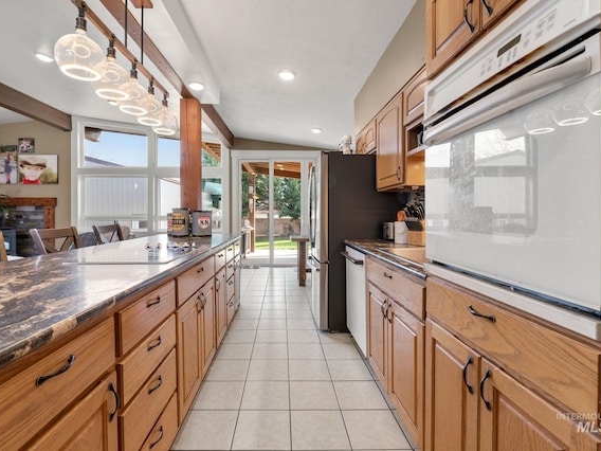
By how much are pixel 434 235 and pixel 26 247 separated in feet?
24.2

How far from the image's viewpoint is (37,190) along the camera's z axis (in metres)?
5.81

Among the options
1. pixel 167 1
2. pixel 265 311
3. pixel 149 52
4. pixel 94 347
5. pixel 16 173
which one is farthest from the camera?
pixel 16 173

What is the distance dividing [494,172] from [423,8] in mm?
1660

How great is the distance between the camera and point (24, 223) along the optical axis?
5.76 meters

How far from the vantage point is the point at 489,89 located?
837mm

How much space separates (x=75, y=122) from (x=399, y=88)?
646 centimetres

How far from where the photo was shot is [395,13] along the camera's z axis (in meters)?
2.10

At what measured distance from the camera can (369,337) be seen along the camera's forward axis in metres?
1.97

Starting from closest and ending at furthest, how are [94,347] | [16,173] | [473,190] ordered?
[94,347], [473,190], [16,173]

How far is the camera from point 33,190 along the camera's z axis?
580 centimetres

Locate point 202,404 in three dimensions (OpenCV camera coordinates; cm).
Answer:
(-56, 102, 166)

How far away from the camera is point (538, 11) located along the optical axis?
68 centimetres

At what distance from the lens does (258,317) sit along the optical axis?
311 centimetres

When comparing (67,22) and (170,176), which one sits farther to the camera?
(170,176)

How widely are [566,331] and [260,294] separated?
143 inches

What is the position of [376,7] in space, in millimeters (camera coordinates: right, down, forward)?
(525, -1514, 2067)

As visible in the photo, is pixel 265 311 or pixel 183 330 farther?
pixel 265 311

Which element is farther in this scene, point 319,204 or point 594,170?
point 319,204

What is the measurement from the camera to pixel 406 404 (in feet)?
4.48

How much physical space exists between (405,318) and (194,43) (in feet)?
8.83

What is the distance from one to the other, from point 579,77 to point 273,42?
2.57m

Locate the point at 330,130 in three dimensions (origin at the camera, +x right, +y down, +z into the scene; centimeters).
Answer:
(52, -165, 516)
